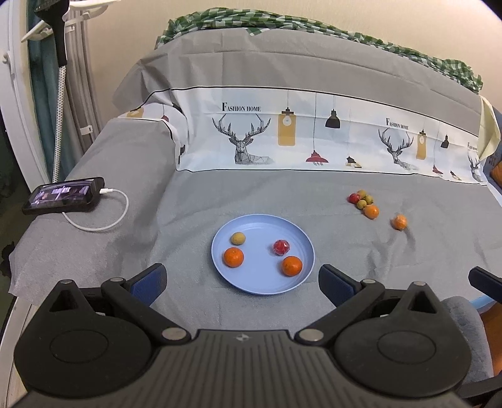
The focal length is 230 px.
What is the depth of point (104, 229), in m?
0.290
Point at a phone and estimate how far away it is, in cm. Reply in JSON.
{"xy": [70, 196], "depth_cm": 29.6}
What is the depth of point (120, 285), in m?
0.088
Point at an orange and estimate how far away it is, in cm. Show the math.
Position in the image: (291, 265)
Opposite edges: (281, 266), (302, 266)
Size in the image = 302 - 281 = 21 px
True size ~ 3.8 cm
Depth = focal length * true size / size in the image = 230 * 3.8 / 21 = 41.6 cm
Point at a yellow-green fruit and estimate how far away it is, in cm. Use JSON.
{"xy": [237, 238], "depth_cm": 45.9}
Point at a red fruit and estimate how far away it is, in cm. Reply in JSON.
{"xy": [281, 245], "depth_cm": 44.1}
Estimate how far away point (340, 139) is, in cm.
76.2
